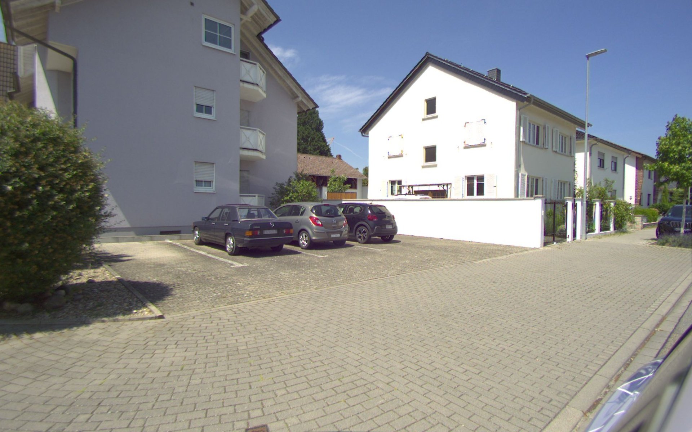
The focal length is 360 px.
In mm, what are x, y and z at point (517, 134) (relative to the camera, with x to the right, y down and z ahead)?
(8825, -3755, 17962)

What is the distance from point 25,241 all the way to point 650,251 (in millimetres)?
16393

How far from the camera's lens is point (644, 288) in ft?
22.3

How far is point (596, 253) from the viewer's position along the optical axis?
37.5ft

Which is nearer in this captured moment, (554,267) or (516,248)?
(554,267)

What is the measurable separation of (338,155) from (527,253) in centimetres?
3203

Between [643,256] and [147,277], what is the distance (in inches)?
545

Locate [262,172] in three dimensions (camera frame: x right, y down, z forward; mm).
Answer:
(-4017, -1899, 18172)

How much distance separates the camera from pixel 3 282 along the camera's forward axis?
411 cm

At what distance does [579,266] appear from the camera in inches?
358

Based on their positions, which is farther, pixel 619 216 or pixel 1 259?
pixel 619 216

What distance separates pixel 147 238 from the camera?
12.6 metres

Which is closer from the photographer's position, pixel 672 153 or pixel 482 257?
pixel 482 257

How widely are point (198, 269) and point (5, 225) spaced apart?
4029 millimetres

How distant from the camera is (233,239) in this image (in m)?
9.93

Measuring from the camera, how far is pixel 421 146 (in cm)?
2232

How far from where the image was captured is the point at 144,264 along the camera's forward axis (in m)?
8.20

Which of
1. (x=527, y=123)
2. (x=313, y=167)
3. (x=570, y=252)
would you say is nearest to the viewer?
(x=570, y=252)

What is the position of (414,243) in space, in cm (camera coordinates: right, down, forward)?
(273, 115, 1336)

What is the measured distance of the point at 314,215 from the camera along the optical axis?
11270mm

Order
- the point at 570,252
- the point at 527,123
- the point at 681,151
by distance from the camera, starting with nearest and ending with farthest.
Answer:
the point at 570,252 → the point at 681,151 → the point at 527,123

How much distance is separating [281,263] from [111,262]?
3937mm

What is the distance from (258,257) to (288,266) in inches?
63.3
